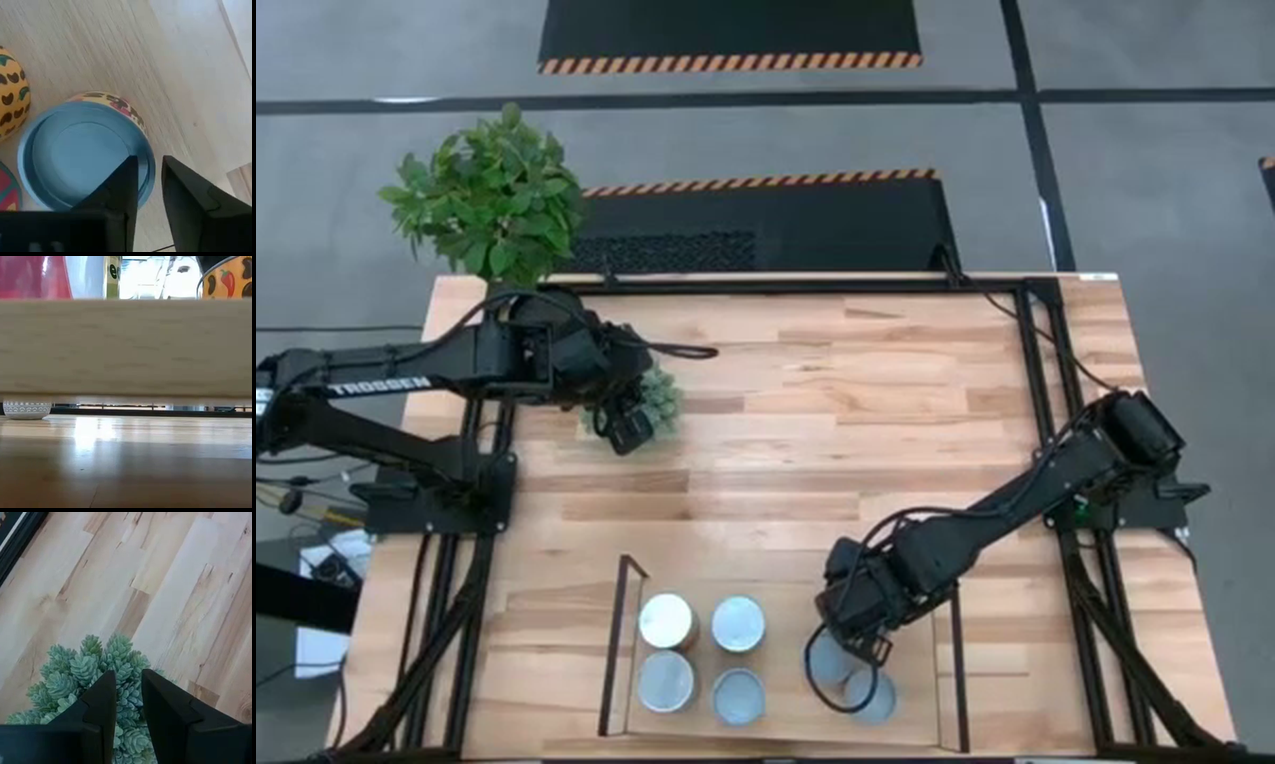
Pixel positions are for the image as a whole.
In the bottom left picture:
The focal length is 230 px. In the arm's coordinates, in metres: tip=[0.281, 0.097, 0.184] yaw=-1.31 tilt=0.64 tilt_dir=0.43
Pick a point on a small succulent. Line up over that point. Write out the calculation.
Small succulent: at (91, 669)
Where the gripper would land: (132, 691)
Error right in the image ≈ -0.031 m
Error up in the image ≈ 0.016 m
Image right, in the arm's axes = (cos(yaw), sin(yaw)) = (cos(-1.31), sin(-1.31)) = (0.258, -0.966)
Image up, in the arm's axes = (-sin(yaw), cos(yaw)) = (0.966, 0.258)
Move = error right × image right + error up × image up = -0.031 × (0.258, -0.966) + 0.016 × (0.966, 0.258) = (0.007, 0.034) m
Goal = tip + move = (0.281, 0.097) + (0.007, 0.034) = (0.288, 0.131) m
Distance to move = √(0.007² + 0.034²) = 0.035 m
Already lined up (within 0.02 m)? 0.035 ≥ 0.02, so no
